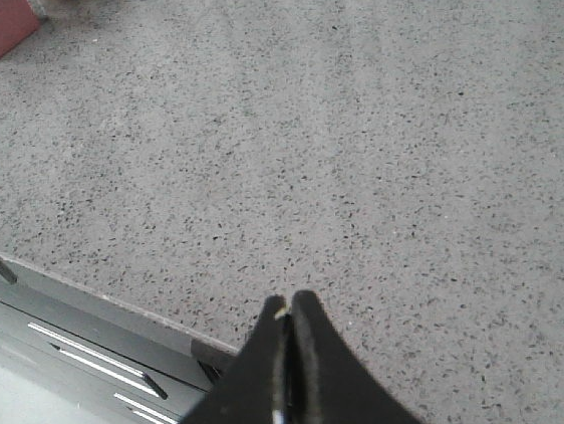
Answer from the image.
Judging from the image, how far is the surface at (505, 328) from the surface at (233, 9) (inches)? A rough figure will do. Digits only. 14
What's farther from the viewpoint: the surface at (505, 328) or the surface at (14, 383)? surface at (14, 383)
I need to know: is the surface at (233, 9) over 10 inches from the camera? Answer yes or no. Yes
